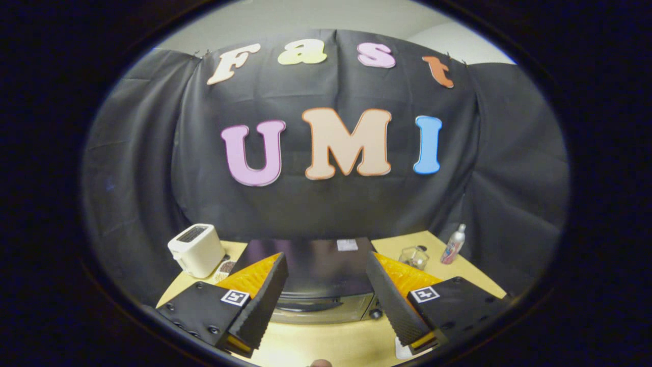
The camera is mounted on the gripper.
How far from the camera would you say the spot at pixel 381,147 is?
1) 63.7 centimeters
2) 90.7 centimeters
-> 1) 63.7 centimeters
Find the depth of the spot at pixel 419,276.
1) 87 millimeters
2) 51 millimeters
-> 1) 87 millimeters
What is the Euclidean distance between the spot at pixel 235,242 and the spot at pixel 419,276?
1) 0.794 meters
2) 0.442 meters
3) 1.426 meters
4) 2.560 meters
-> 1) 0.794 meters
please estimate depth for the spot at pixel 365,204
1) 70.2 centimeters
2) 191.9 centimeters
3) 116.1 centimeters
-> 1) 70.2 centimeters
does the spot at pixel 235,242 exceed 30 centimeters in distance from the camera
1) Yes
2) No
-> 1) Yes
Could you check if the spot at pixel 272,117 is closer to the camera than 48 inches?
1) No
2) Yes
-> 2) Yes
